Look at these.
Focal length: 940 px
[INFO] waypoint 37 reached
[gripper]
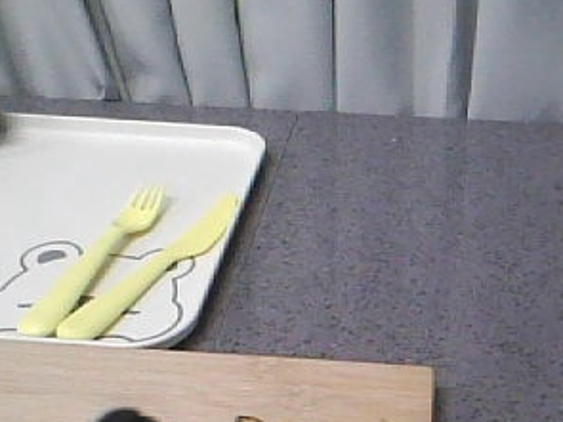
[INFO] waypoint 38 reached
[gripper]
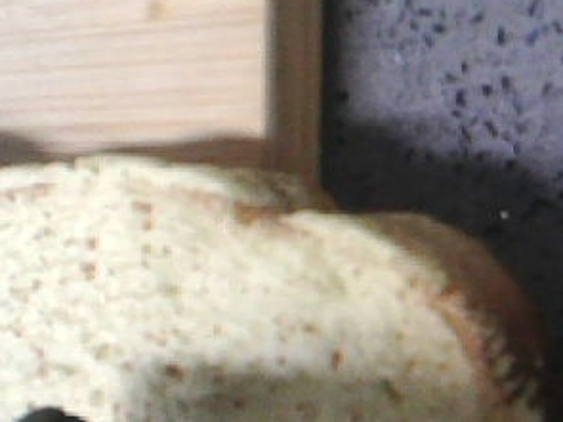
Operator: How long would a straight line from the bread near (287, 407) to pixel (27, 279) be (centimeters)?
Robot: 5.0
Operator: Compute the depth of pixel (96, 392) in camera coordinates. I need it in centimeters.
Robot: 14.2
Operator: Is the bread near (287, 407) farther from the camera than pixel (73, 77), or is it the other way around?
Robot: pixel (73, 77)
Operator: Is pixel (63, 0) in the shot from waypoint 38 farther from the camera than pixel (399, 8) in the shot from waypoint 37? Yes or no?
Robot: no
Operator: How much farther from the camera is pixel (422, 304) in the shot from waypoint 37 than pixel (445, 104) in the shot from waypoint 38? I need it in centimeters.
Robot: 39.3
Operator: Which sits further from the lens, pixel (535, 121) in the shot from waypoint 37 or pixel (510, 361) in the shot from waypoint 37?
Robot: pixel (535, 121) in the shot from waypoint 37
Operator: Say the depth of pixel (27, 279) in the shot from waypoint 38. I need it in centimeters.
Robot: 15.0
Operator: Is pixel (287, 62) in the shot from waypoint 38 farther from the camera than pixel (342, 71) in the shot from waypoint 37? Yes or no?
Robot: no
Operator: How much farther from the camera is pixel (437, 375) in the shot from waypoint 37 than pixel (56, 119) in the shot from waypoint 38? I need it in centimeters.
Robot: 31.3
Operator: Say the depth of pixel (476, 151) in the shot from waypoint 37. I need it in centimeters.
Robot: 70.7
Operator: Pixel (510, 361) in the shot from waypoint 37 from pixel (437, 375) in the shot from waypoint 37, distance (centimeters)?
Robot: 4.1
